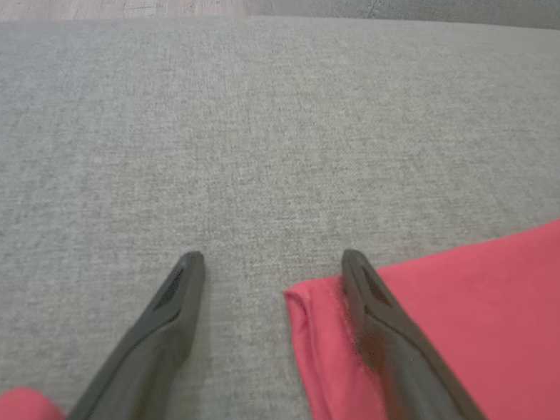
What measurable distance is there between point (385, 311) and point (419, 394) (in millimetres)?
21

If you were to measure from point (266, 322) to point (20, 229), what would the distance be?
8.0 cm

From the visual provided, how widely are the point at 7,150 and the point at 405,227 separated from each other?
0.458 ft

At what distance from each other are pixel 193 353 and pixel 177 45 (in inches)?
5.45

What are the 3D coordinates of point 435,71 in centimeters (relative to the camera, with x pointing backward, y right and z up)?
(-16.7, 7.3, 6.4)

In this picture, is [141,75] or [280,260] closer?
[280,260]

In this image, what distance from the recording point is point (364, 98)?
0.150m

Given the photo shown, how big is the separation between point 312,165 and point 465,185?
0.055 metres

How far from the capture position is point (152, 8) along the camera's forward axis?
856 mm

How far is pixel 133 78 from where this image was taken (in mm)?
148

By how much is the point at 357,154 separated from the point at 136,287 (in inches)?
3.45

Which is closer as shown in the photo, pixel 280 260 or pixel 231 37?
pixel 280 260

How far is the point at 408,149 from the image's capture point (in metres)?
0.134

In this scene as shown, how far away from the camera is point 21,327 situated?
0.283 ft

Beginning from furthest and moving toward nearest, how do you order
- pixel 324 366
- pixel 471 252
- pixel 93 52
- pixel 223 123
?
1. pixel 93 52
2. pixel 223 123
3. pixel 471 252
4. pixel 324 366

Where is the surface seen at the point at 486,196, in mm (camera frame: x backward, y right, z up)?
(-124, 73, 5)

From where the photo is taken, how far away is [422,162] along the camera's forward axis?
13.1 cm

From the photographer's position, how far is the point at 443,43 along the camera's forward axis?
7.25 inches

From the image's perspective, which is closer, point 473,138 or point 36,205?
point 36,205

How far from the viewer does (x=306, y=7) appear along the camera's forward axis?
43.5 centimetres

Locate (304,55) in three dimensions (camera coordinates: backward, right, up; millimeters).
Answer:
(-166, 12, 71)

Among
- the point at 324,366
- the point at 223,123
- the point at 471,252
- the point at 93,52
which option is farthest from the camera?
the point at 93,52

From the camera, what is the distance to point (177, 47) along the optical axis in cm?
16.3
